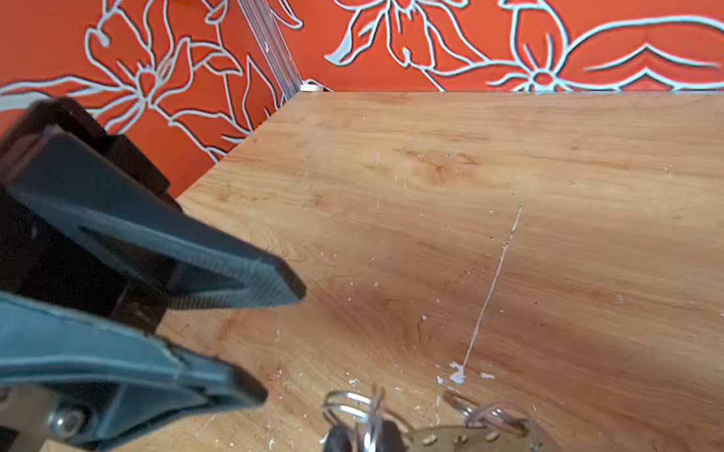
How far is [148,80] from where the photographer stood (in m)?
0.713

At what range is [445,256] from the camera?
41.7cm

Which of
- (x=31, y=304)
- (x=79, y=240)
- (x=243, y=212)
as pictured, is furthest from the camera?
(x=243, y=212)

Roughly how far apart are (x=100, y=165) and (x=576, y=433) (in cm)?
28.8

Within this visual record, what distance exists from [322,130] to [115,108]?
32.7cm

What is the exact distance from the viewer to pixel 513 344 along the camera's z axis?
0.331 metres

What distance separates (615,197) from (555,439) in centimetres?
21.2

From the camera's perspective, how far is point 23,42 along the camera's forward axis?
0.589 metres

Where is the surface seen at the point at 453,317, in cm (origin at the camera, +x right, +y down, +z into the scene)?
(7.6, 6.9, 36.8)

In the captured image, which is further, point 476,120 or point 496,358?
point 476,120

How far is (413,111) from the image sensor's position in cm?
64.4

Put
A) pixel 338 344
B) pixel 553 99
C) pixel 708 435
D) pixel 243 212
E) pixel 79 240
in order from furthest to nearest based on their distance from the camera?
pixel 243 212, pixel 553 99, pixel 338 344, pixel 708 435, pixel 79 240

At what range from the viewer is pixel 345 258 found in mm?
468

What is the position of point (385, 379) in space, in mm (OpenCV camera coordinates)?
(19, 110, 351)

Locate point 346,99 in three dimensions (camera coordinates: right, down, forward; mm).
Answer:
(-27, -212, 767)

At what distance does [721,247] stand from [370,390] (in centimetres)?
27.7

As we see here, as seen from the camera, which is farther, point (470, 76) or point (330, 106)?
point (330, 106)

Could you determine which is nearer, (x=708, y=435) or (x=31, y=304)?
(x=31, y=304)

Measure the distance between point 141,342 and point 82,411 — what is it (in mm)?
54

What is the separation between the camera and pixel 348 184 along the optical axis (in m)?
0.568

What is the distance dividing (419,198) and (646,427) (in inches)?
11.28

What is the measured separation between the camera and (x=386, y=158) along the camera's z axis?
577 millimetres

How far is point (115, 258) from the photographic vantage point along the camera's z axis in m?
0.136
